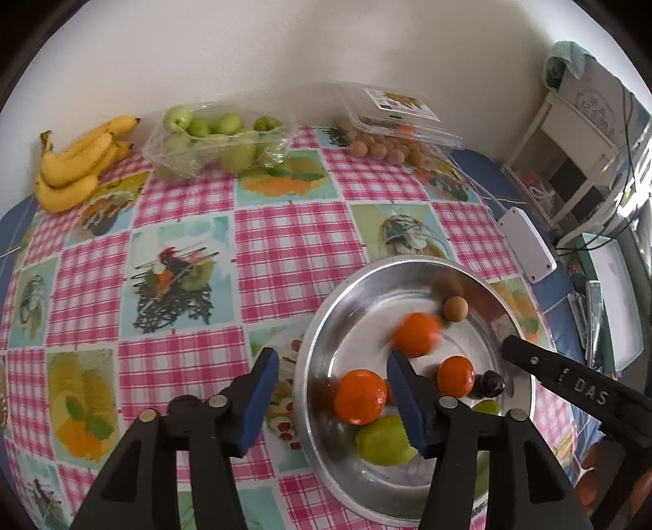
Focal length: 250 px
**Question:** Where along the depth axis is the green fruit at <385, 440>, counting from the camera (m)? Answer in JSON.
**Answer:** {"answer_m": 0.143}

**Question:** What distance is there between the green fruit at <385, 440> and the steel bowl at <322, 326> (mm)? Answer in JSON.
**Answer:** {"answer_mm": 93}

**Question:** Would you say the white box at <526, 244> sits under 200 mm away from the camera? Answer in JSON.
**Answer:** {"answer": false}

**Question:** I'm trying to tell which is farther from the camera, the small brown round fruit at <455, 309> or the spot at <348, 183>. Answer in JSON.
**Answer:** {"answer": "spot at <348, 183>"}

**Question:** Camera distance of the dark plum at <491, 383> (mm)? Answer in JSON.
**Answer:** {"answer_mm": 190}

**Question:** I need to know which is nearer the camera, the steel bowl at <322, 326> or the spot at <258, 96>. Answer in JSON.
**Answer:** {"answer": "steel bowl at <322, 326>"}

